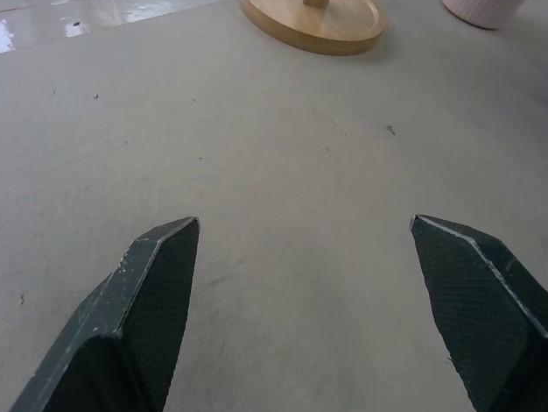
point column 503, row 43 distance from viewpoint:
34 centimeters.
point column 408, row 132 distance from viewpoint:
22 centimeters.
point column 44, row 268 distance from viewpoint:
13 centimeters.
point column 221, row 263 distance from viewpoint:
14 centimeters.
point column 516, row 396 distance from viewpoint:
6 centimeters.
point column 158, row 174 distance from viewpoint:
16 centimeters.
